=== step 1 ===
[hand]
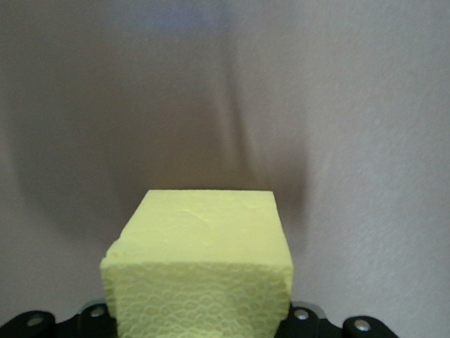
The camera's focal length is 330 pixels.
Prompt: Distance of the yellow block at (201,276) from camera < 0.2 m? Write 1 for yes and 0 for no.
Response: 1

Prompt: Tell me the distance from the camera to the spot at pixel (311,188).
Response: It's roughly 0.152 m from the lens.

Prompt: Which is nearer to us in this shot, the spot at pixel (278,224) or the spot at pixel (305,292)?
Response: Pretty sure it's the spot at pixel (278,224).

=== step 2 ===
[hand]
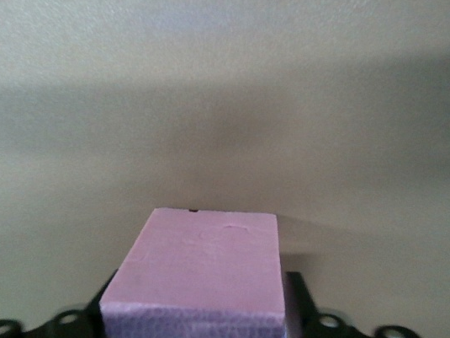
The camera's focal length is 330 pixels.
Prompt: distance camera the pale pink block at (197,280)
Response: 0.110 m from the camera.

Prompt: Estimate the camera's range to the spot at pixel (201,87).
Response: I'd say 0.137 m.

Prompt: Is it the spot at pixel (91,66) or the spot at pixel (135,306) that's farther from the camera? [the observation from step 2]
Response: Looks like the spot at pixel (91,66).

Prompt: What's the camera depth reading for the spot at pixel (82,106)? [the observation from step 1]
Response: It's roughly 0.158 m from the lens.

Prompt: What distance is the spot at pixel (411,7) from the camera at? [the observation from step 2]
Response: Its depth is about 0.120 m.

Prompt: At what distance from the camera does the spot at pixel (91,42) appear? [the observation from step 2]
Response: I'd estimate 0.134 m.

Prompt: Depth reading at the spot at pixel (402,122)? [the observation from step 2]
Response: The spot at pixel (402,122) sits about 0.135 m away.

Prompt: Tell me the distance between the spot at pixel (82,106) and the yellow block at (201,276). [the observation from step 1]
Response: It's about 0.107 m.

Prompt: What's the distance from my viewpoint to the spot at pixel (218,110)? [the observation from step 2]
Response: Close to 0.140 m.

